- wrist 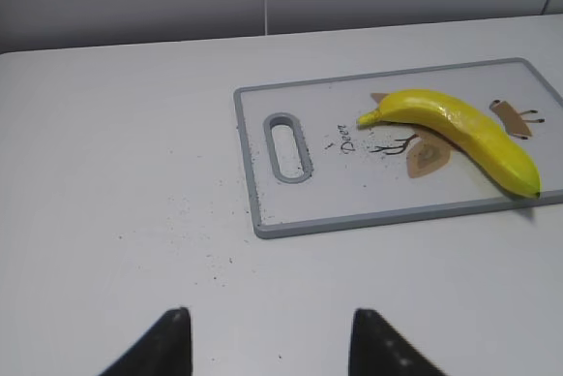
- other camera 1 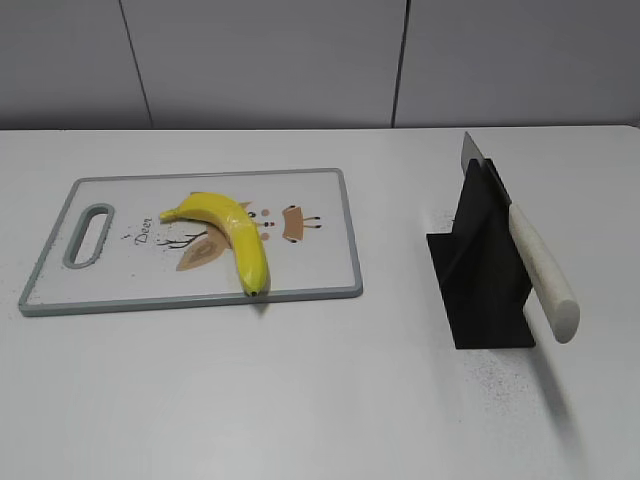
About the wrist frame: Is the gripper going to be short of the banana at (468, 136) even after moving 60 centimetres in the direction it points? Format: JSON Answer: {"answer": false}
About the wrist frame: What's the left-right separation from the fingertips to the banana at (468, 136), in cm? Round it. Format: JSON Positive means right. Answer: {"right_cm": 20}
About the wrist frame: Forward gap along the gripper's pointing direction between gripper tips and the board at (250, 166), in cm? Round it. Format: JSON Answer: {"answer_cm": 37}
